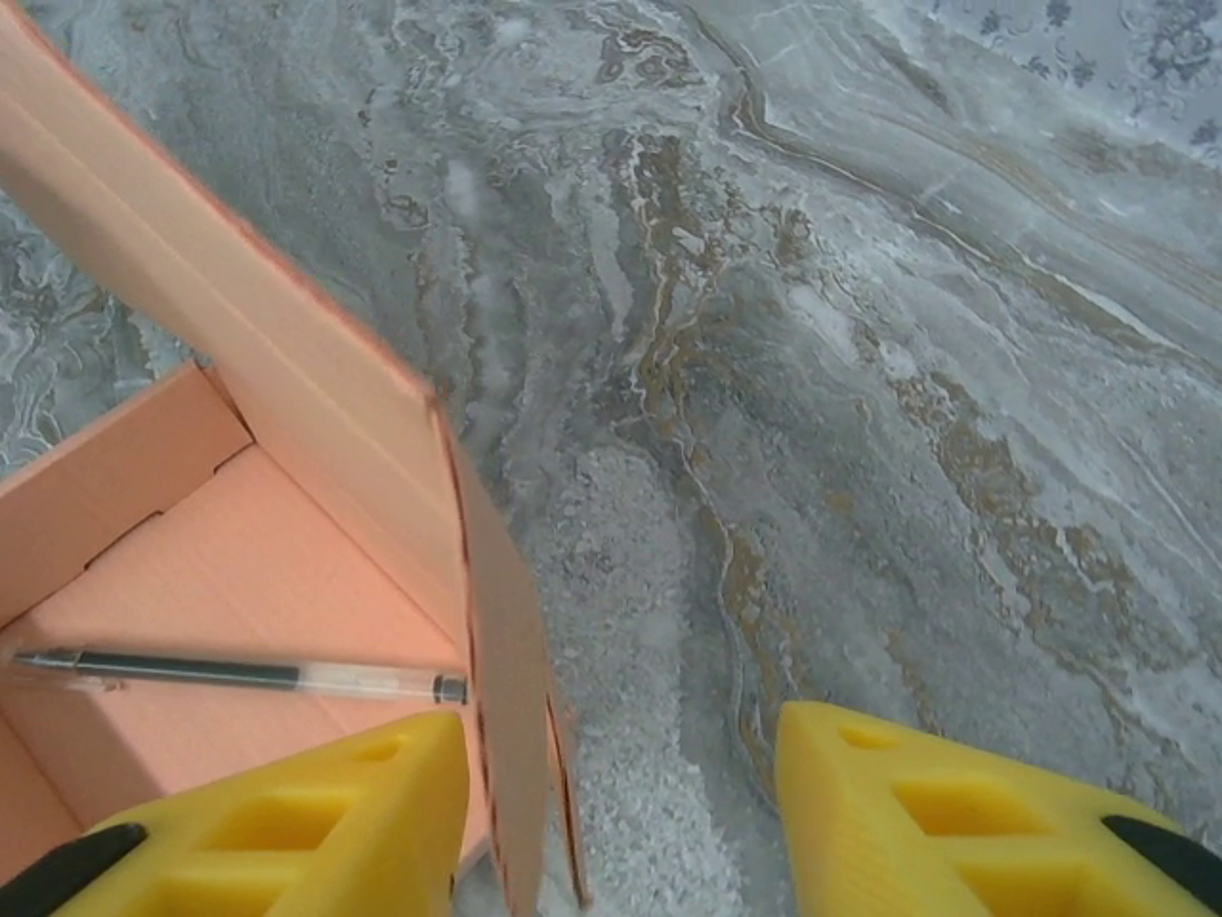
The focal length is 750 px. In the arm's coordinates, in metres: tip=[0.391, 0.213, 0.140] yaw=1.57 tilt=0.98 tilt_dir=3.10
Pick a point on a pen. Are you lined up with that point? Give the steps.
Pen: pixel (346, 679)
Going straight down, the gripper lands at: (597, 826)
Gap right in the picture ≈ -0.071 m
Gap up in the picture ≈ 0.039 m
Picture right, in the arm's axes = (cos(yaw), sin(yaw)) = (cos(1.57), sin(1.57)) = (0.001, 1.000)
Picture up, in the arm's axes = (-sin(yaw), cos(yaw)) = (-1.000, 0.001)
Move = gap right × picture right + gap up × picture up = -0.071 × (0.001, 1.000) + 0.039 × (-1.000, 0.001) = (-0.039, -0.071) m
Goal = tip + move = (0.391, 0.213) + (-0.039, -0.071) = (0.352, 0.142) m
Distance to move = √((-0.039)² + (-0.071)²) = 0.081 m
Lined up (within 0.02 m)? 0.081 ≥ 0.02, so no
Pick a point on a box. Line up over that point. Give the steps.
Box: pixel (281, 497)
Going straight down, the gripper lands at: (597, 826)
Gap right in the picture ≈ -0.101 m
Gap up in the picture ≈ 0.096 m
Picture right, in the arm's axes = (cos(yaw), sin(yaw)) = (cos(1.57), sin(1.57)) = (0.001, 1.000)
Picture up, in the arm's axes = (-sin(yaw), cos(yaw)) = (-1.000, 0.001)
Move = gap right × picture right + gap up × picture up = -0.101 × (0.001, 1.000) + 0.096 × (-1.000, 0.001) = (-0.096, -0.101) m
Goal = tip + move = (0.391, 0.213) + (-0.096, -0.101) = (0.295, 0.112) m
Distance to move = √((-0.096)² + (-0.101)²) = 0.139 m
Lined up to begin with (within 0.02 m)? 0.139 ≥ 0.02, so no
